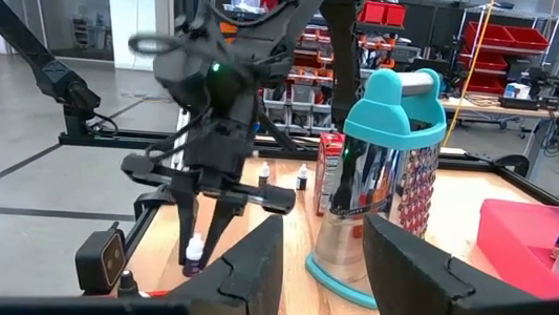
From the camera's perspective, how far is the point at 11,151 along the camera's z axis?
281.4 cm

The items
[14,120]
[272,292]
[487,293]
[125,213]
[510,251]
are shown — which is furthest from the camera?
[14,120]

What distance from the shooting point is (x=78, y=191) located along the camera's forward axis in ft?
7.527

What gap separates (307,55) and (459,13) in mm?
3215

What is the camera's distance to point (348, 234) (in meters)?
0.377

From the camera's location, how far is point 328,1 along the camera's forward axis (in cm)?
56.7

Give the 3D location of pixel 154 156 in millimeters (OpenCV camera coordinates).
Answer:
(-124, 0, 343)

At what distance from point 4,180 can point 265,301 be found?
2.951 metres

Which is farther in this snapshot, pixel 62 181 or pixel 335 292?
pixel 62 181

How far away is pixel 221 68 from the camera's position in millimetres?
330

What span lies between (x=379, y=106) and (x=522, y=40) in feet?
15.337

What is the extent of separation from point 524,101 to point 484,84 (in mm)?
1726

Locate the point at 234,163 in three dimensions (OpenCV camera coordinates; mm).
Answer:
(-43, 6, 331)

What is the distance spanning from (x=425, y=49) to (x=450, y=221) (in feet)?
14.832

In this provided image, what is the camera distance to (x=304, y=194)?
61.4 centimetres

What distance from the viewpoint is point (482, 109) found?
226.9 centimetres

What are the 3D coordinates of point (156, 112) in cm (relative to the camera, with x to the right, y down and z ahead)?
(-134.9, -48.9, 379.2)

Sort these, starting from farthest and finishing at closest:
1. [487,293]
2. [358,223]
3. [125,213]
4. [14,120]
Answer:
[14,120], [125,213], [358,223], [487,293]

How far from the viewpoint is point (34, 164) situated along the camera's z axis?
8.609ft

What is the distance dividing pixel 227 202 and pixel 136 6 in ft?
17.398

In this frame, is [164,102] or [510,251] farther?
[164,102]

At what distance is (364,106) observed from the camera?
337 mm

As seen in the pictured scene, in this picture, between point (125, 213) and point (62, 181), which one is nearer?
point (125, 213)
